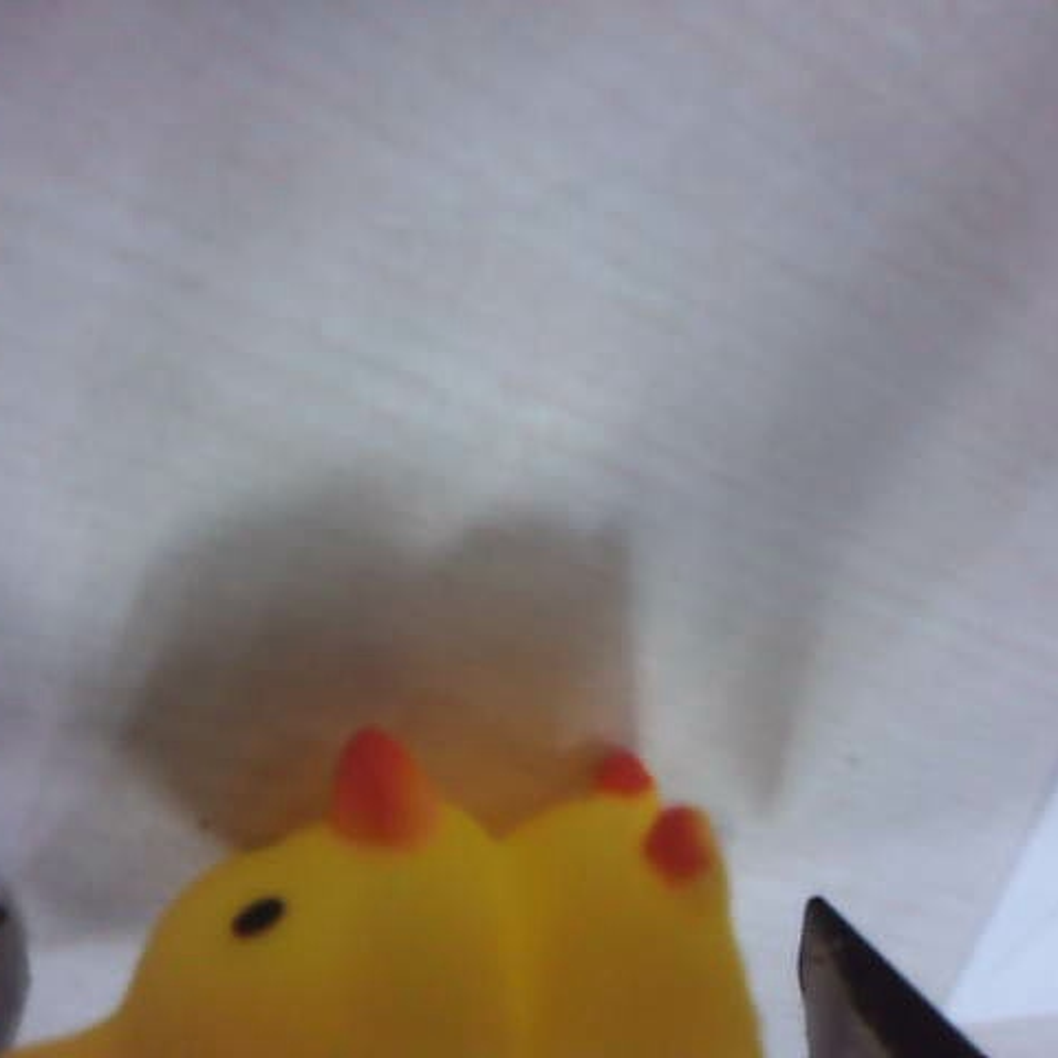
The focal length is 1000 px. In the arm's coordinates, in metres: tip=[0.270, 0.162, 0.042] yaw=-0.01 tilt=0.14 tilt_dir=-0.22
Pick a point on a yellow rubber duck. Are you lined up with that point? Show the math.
Yellow rubber duck: pixel (397, 931)
Going straight down, the gripper lands at: (413, 817)
Error right in the image ≈ -0.001 m
Error up in the image ≈ 0.012 m (measured in the arm's xy plane; from this camera angle, the point appears below the landing spot)
Image right, in the arm's axes = (cos(yaw), sin(yaw)) = (cos(-0.01), sin(-0.01)) = (1.000, -0.010)
Image up, in the arm's axes = (-sin(yaw), cos(yaw)) = (0.010, 1.000)
Move = error right · image right + error up · image up = -0.001 · (1.000, -0.010) + 0.012 · (0.010, 1.000) = (-0.001, 0.012) m
New position = tip + move = (0.270, 0.162) + (-0.001, 0.012) = (0.269, 0.174) m
Length of the move = √((-0.001)² + 0.012²) = 0.012 m
Lined up (within 0.02 m)? 0.012 < 0.02, so yes
